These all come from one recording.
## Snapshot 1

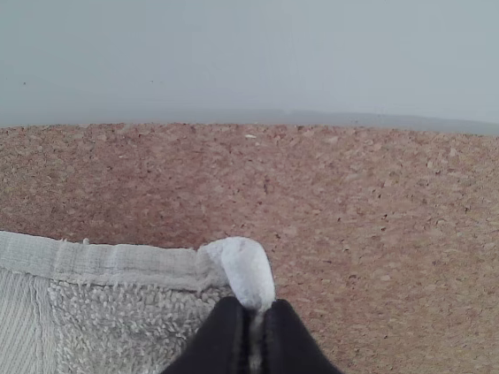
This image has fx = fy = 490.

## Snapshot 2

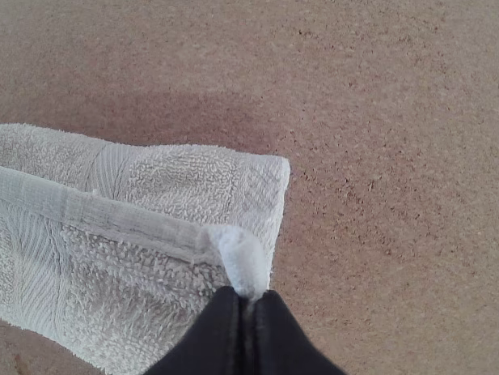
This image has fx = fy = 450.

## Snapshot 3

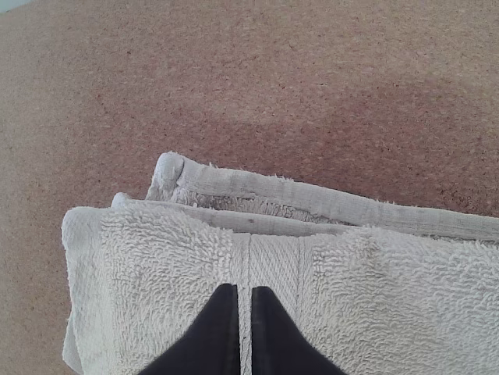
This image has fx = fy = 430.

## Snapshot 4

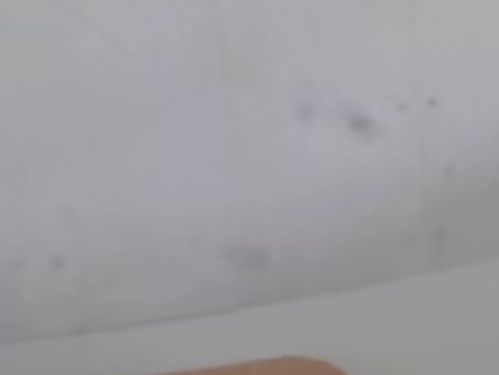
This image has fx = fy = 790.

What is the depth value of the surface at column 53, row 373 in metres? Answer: 0.493
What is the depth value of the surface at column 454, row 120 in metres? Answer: 0.769
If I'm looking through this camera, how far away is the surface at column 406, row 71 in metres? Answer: 0.743
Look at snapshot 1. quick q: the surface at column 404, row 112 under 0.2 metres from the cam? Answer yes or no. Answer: Yes.
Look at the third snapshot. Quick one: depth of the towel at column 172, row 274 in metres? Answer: 0.147
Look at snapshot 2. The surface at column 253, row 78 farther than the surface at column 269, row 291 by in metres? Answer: 0.113
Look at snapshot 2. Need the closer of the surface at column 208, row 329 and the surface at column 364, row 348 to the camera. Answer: surface at column 208, row 329
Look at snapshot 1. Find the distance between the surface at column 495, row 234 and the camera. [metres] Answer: 0.099
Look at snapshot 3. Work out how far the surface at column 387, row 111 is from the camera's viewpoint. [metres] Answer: 0.164
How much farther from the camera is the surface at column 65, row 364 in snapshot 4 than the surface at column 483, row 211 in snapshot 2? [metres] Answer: 0.323
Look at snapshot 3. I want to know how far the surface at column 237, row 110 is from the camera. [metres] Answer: 0.181
